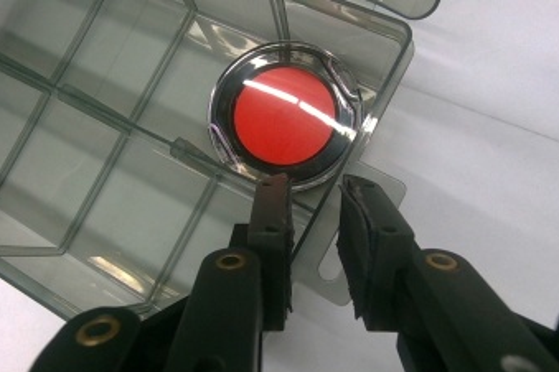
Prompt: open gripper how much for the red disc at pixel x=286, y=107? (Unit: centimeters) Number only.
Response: 3.8

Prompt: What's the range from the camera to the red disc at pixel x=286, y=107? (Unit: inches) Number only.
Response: 5.5

